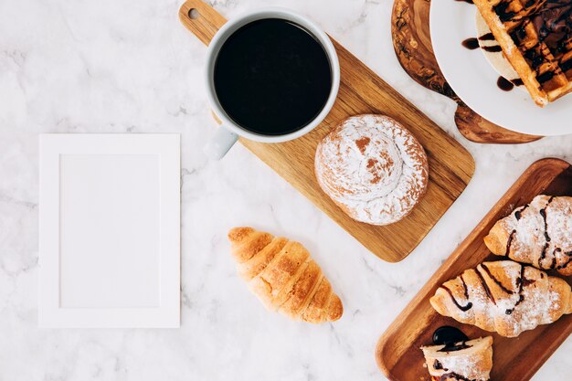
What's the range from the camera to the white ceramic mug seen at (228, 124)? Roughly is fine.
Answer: 54 cm
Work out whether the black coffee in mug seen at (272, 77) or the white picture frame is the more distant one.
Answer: The white picture frame
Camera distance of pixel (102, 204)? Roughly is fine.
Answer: 66 cm
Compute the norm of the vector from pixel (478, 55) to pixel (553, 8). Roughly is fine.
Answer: 6 cm
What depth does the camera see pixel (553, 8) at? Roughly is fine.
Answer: 54 cm
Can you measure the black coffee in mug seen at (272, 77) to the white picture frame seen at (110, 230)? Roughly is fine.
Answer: 22 cm
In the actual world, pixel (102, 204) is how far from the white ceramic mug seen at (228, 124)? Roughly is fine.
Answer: 18 cm
